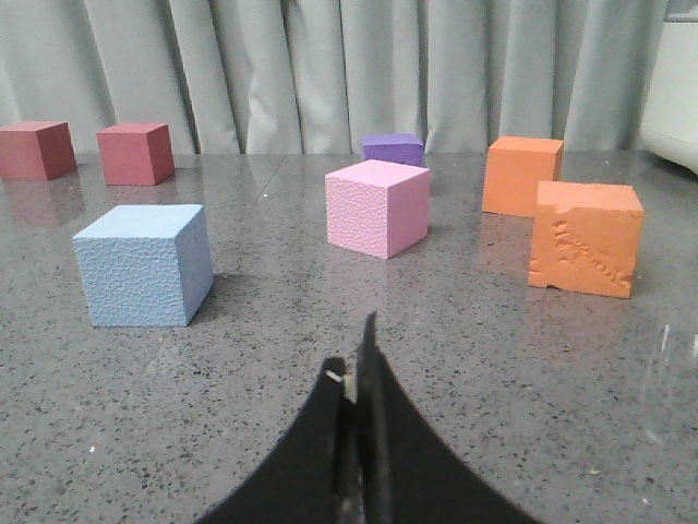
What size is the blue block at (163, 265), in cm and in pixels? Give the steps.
Real span: about 8.3 cm
Edge pixels: (80, 265), (212, 265)
Apparent span = 212 - 80 = 132 px
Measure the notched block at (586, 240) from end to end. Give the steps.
Real span: about 7.7 cm
Edge pixels: (580, 290), (593, 184)
Apparent span = sqrt((593 - 580)^2 + (290 - 184)^2) = 107 px
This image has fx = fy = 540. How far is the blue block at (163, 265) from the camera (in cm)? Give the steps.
Distance from the camera = focal length * real span / apparent span = 540 * 8.3 / 132 = 34.0 cm
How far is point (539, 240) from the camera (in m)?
0.359
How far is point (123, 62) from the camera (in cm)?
71.1
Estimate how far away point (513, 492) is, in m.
0.211
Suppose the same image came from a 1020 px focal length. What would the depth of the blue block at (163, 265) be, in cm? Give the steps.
Distance from the camera = focal length * real span / apparent span = 1020 * 8.3 / 132 = 64.1 cm
